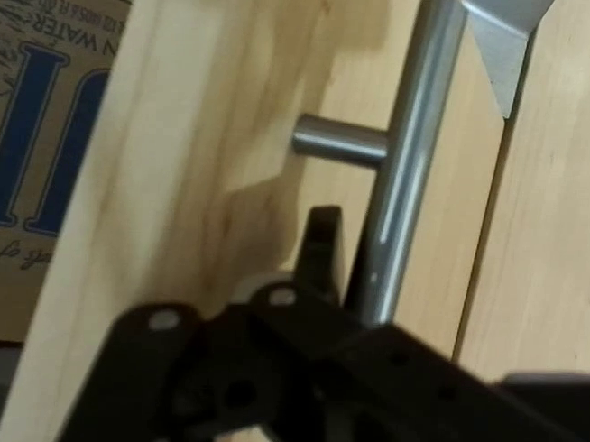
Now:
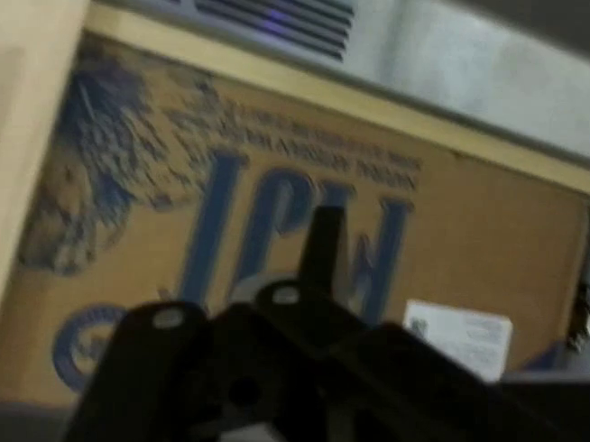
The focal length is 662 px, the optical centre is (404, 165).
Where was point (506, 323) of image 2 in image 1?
hidden
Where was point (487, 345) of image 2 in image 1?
hidden
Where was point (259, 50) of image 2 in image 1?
out of view
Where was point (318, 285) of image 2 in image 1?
on the gripper
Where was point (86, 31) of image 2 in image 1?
out of view
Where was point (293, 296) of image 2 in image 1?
on the gripper
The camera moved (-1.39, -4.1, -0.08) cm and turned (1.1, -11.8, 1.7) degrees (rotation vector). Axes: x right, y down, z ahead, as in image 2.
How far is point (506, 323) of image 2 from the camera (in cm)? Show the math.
Match in image 1: hidden, so can't triangulate
Depth ≈ 43.5 cm
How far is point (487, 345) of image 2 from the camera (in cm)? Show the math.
Match in image 1: hidden, so can't triangulate
Depth ≈ 42.9 cm
